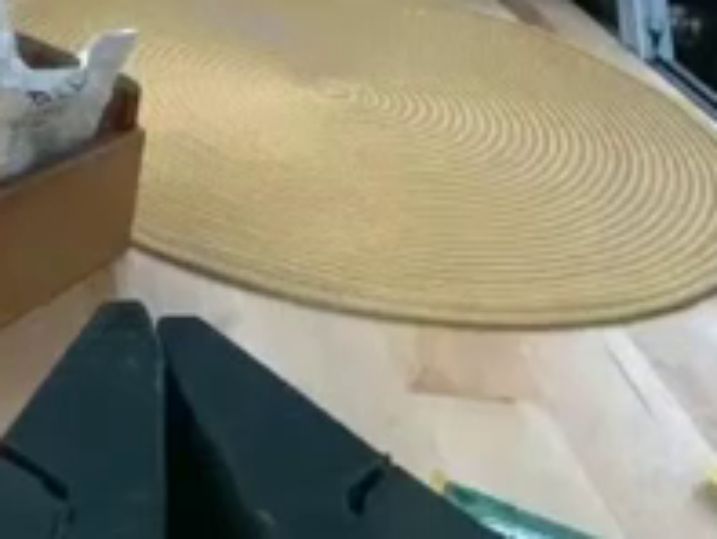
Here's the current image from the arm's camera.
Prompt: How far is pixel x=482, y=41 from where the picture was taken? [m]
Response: 0.581 metres

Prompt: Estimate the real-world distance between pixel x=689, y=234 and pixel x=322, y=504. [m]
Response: 0.414 metres

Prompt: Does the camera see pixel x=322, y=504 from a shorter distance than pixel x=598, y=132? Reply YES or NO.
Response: YES

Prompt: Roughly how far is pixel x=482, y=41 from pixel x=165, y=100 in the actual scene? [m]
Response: 0.181 metres

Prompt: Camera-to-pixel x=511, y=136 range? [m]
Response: 0.506 metres

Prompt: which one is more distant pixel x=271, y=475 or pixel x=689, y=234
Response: pixel x=689, y=234

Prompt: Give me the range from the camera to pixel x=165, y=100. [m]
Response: 0.463 metres

